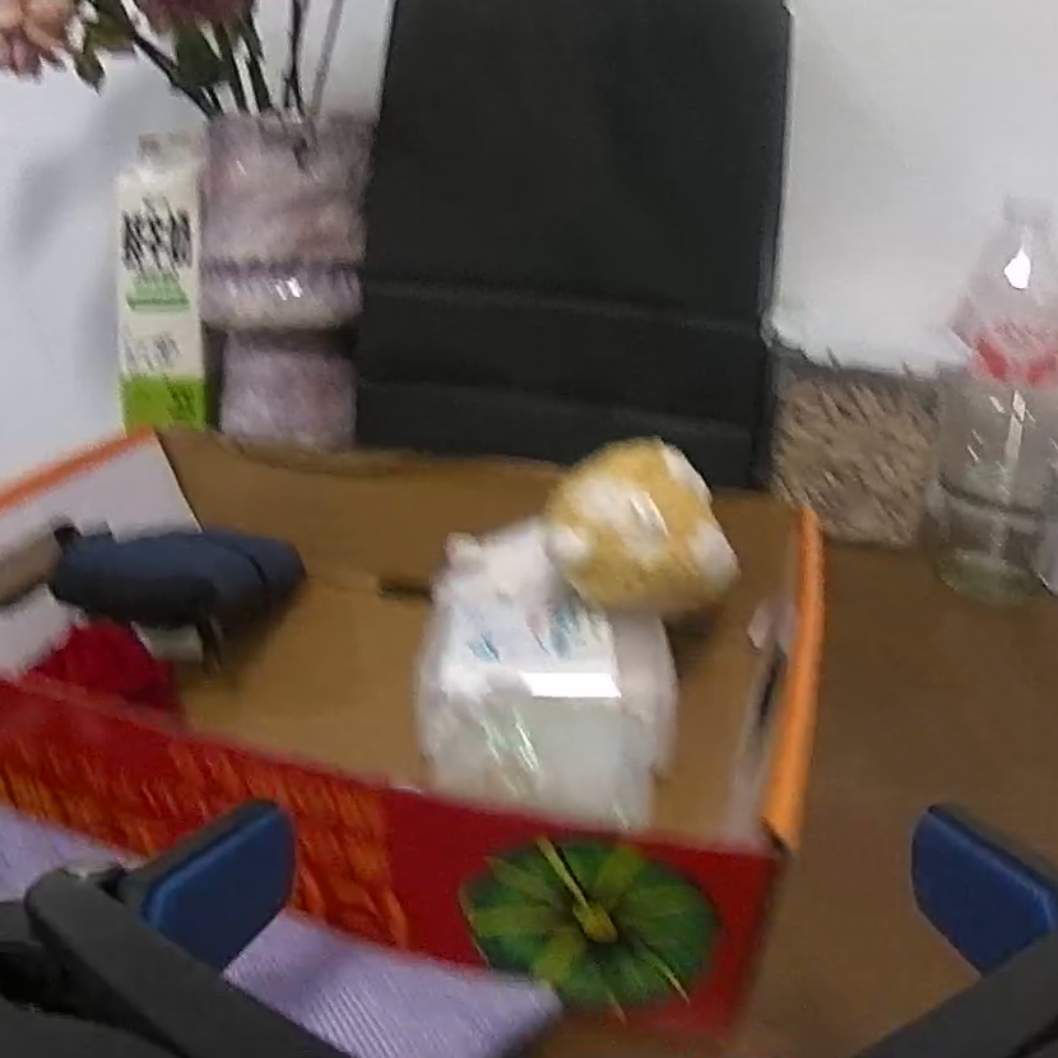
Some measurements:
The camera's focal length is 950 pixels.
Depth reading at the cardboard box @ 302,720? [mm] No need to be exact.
approximately 348 mm

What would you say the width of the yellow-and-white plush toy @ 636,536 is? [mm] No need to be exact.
approximately 56 mm

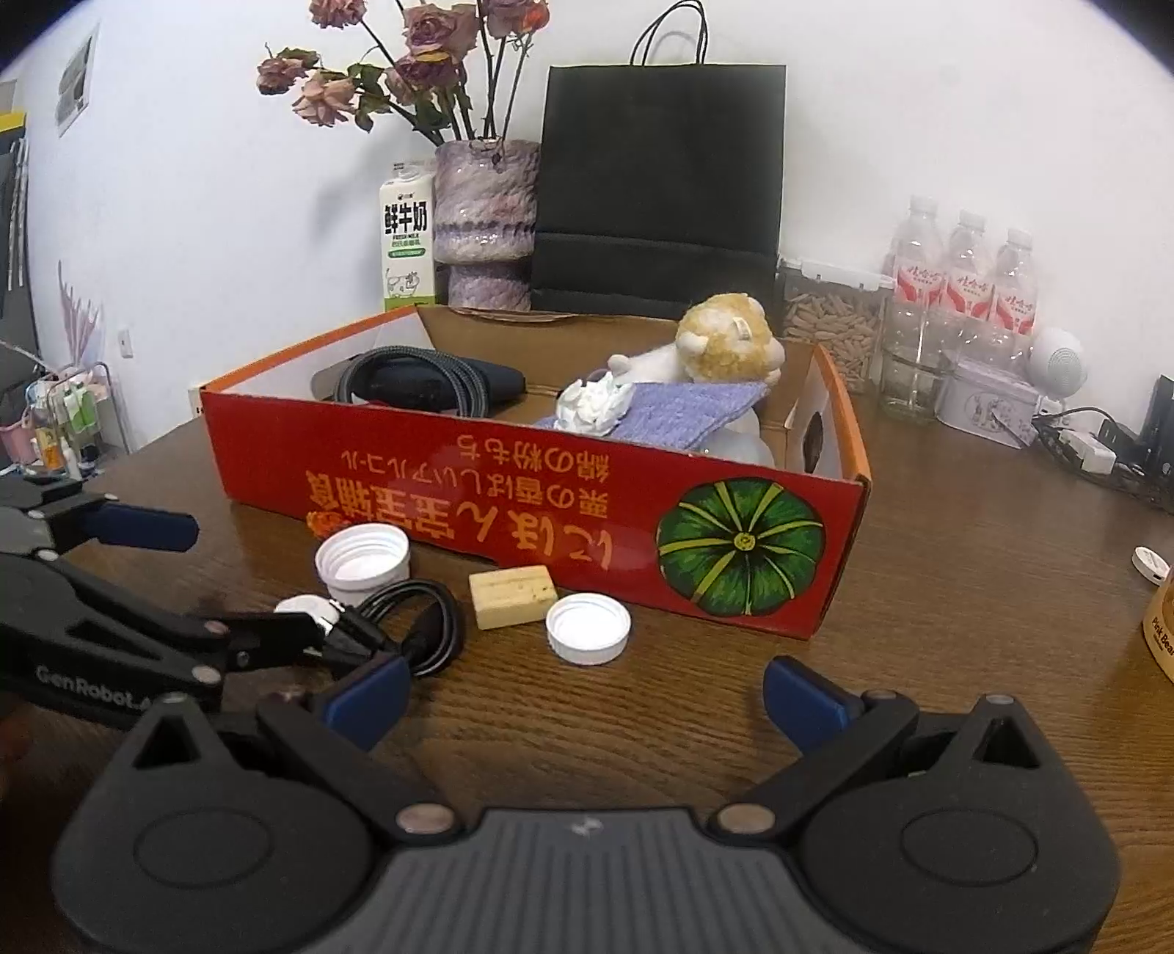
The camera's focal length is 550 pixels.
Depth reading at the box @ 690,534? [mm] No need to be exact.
approximately 192 mm

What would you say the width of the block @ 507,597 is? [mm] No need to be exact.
approximately 31 mm

